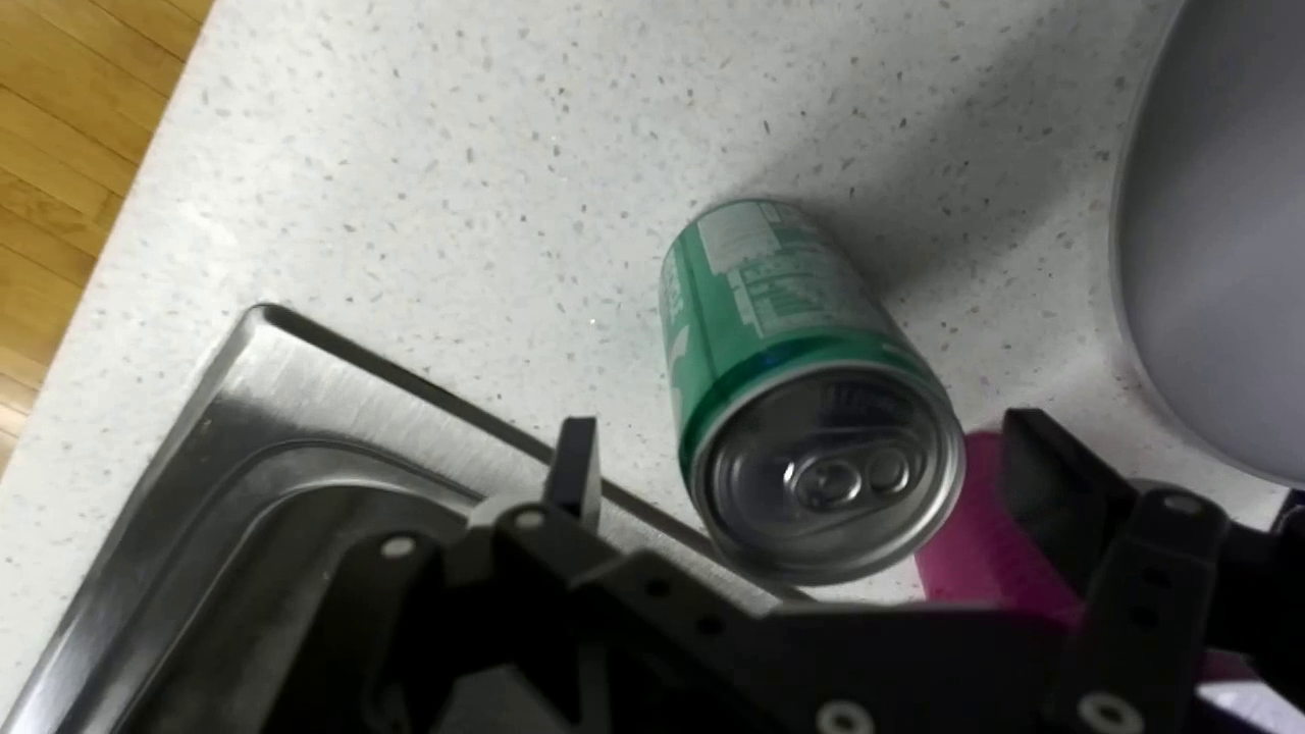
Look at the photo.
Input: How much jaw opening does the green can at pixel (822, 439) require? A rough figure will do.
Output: 5 cm.
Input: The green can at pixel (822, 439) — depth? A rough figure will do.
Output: 14 cm.
